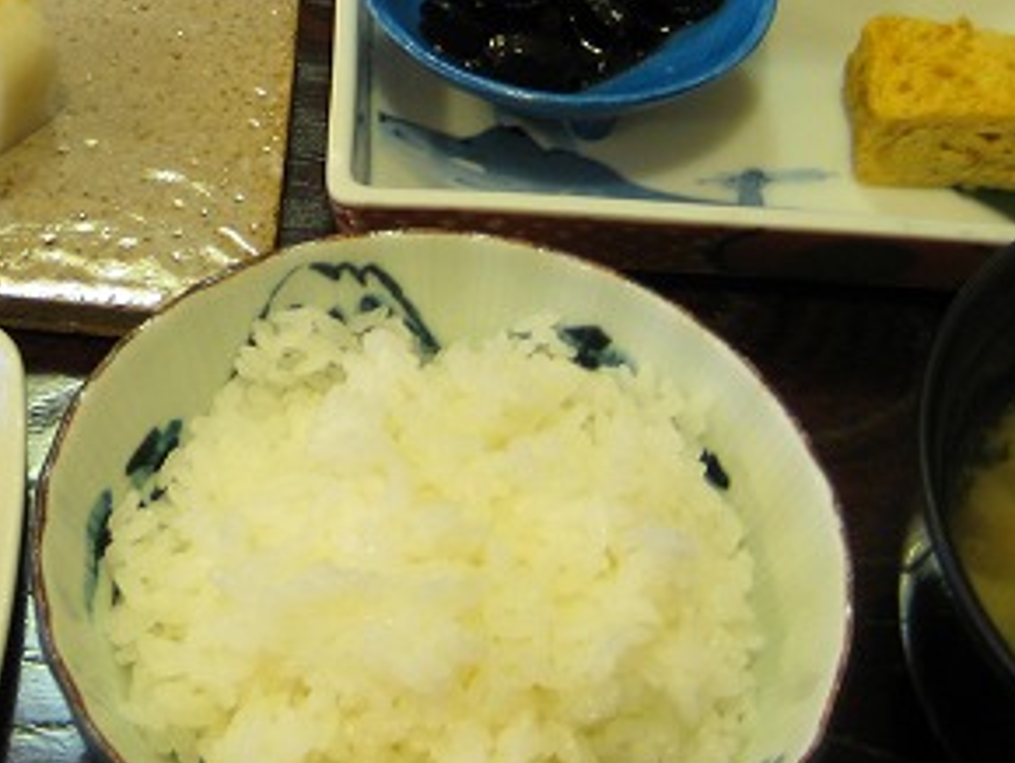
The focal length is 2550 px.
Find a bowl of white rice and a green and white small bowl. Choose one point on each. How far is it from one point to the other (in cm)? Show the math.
Bowl of white rice: at (439, 593), depth ~ 35.6 cm
Green and white small bowl: at (446, 313), depth ~ 40.1 cm
Gap across the image ~ 3.7 cm
Depth gap = 40.1 - 35.6 = 4.5 cm
Total distance = sqrt(gap across the image**2 + depth gap**2) = sqrt(3.7**2 + 4.5**2) = 5.8 cm
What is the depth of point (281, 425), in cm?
38.8
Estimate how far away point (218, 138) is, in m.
0.469
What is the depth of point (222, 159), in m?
0.466
